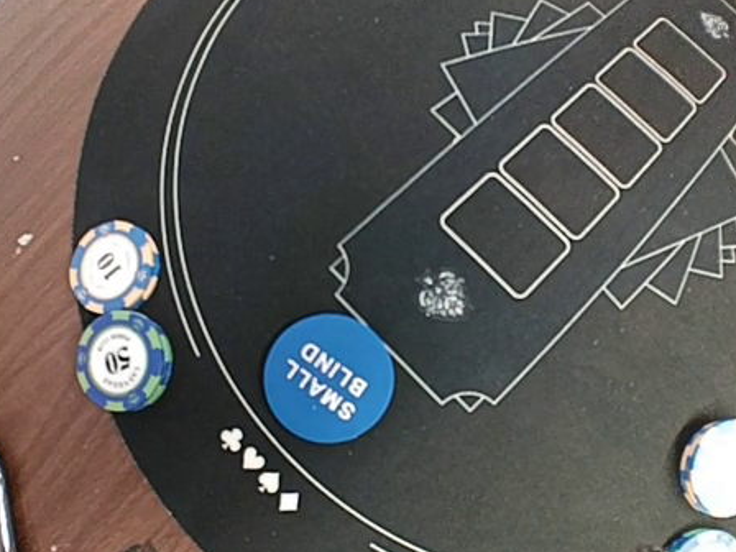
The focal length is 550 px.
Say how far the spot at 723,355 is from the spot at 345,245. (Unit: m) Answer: 0.167 m.
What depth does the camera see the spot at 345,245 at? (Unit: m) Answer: 0.219 m.
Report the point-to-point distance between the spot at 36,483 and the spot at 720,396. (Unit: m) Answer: 0.297 m.
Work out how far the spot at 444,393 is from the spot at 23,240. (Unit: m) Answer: 0.205 m.
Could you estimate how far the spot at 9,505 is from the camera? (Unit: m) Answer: 0.196 m.
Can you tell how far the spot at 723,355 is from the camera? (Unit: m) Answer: 0.200 m.
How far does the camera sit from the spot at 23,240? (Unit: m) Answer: 0.231 m.
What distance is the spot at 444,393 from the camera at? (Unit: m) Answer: 0.203 m.
